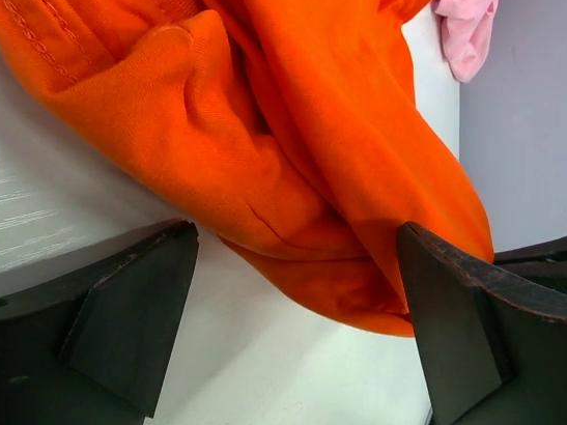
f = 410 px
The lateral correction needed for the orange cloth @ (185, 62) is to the left.
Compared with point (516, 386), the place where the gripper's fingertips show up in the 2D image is higher.
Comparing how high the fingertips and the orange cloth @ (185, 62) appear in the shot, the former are lower.
